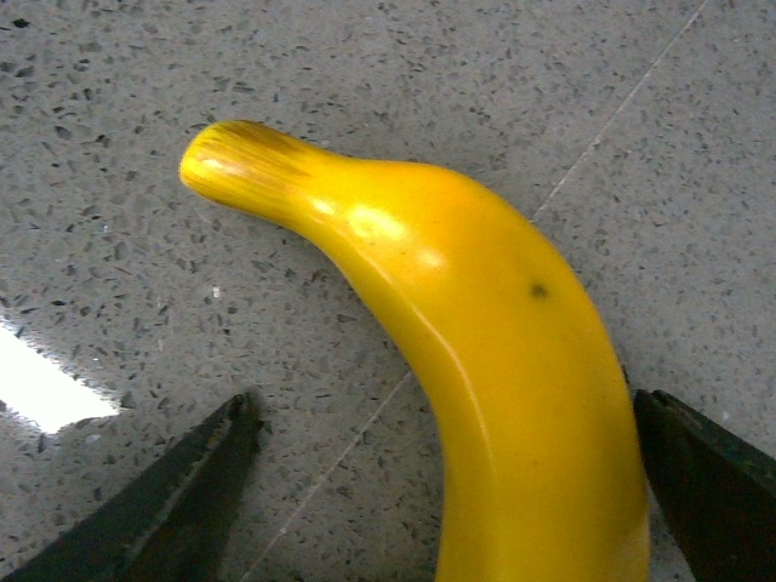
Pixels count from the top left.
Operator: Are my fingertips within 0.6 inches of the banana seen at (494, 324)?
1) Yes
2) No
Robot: 2)
